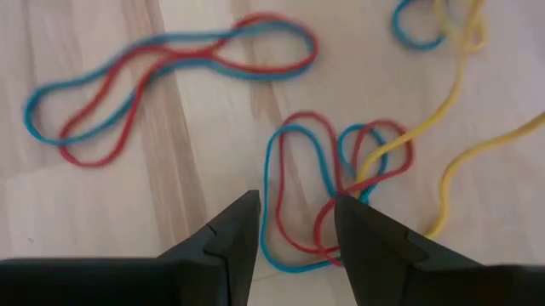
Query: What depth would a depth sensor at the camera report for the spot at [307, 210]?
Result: Approximately 0.131 meters
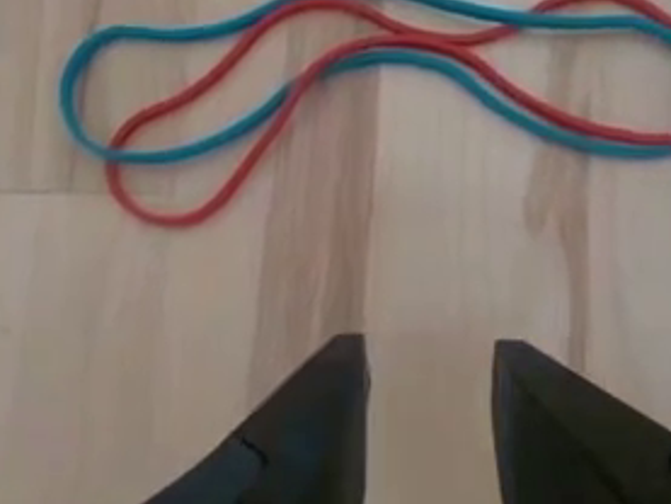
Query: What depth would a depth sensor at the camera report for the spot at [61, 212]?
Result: Approximately 0.187 meters
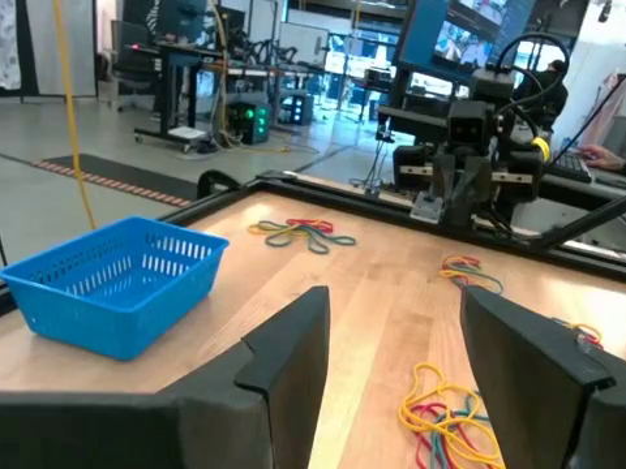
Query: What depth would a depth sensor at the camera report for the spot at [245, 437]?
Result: Approximately 0.051 meters
